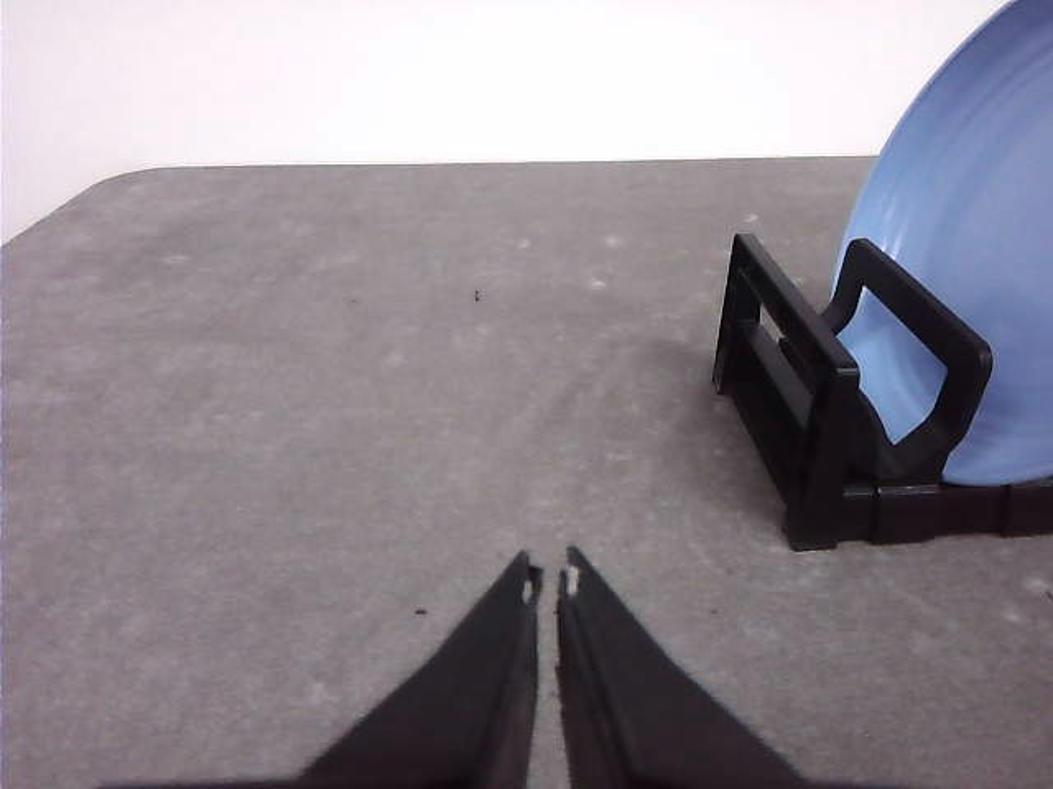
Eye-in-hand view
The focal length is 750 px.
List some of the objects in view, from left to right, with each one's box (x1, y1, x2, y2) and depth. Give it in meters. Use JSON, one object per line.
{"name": "black dish rack", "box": [712, 233, 1053, 549], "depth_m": 0.298}
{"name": "light blue plate", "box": [839, 0, 1053, 485], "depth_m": 0.337}

